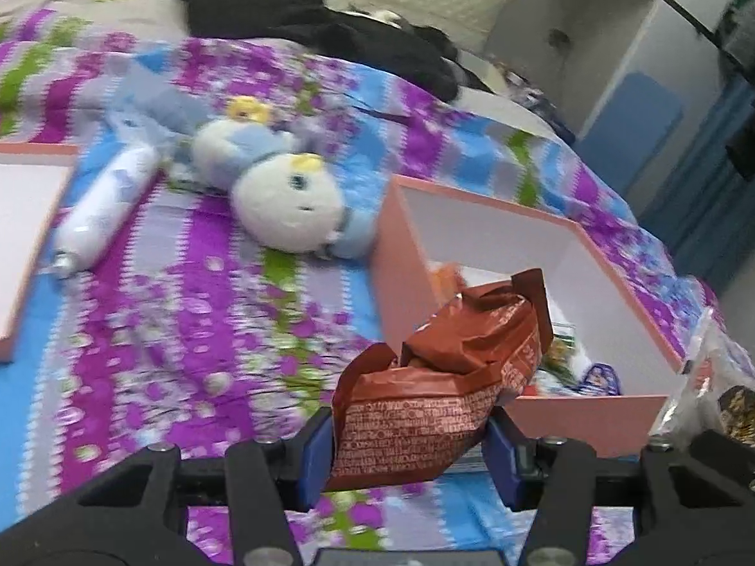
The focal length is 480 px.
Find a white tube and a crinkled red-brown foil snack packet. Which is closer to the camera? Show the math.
White tube: pixel (99, 214), depth ~ 42.2 cm
Crinkled red-brown foil snack packet: pixel (407, 417), depth ~ 13.9 cm
Compare the depths: 13.9 < 42.2
Answer: crinkled red-brown foil snack packet
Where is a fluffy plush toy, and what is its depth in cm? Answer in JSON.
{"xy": [285, 196], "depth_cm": 50.6}
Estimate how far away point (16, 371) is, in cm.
30.5
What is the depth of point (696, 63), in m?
1.787
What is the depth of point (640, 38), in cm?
165.0
